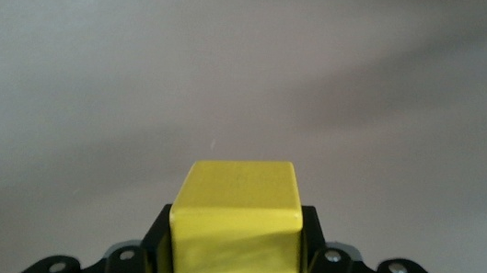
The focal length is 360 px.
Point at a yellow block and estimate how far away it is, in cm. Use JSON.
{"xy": [236, 216], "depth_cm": 12.9}
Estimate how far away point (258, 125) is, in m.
0.384
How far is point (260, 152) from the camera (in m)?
0.394
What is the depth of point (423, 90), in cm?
37.2
